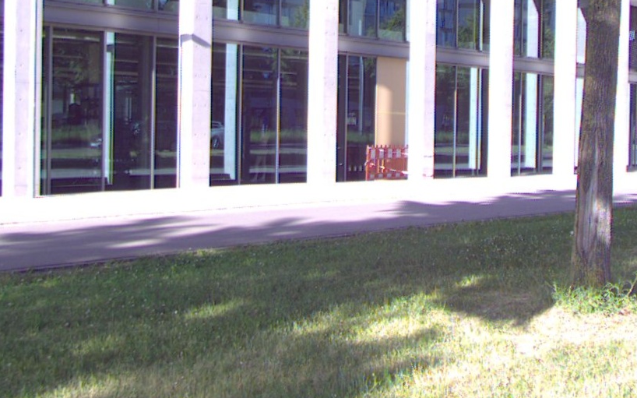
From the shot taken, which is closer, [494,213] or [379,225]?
[379,225]

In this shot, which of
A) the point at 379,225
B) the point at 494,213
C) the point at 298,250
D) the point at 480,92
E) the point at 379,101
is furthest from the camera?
the point at 480,92

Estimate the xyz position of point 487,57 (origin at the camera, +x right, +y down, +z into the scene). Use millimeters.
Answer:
(5678, -4601, 25824)

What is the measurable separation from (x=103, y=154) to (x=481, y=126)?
13.8 metres

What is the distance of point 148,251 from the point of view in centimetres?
895

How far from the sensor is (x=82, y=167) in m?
22.7

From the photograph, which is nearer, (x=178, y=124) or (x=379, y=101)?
(x=178, y=124)

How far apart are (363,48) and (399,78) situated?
74.8 inches

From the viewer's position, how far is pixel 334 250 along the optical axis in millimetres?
9190

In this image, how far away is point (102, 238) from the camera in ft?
31.8

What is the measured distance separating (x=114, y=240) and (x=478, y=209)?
724 cm

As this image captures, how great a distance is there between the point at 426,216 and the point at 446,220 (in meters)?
0.58

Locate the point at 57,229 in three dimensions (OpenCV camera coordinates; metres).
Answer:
(-3.48, 0.39, 10.28)

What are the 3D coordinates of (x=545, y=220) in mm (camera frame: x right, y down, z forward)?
(3313, 295, 11480)

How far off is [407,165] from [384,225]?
1186cm

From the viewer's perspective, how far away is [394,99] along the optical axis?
23151 millimetres

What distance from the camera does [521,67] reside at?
2744 cm

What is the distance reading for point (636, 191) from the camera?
19.6m

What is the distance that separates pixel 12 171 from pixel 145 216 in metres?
3.54

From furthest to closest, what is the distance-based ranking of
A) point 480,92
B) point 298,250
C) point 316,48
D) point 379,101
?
point 480,92 → point 379,101 → point 316,48 → point 298,250

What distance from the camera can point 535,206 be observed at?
15.0m

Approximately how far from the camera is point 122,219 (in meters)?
11.4
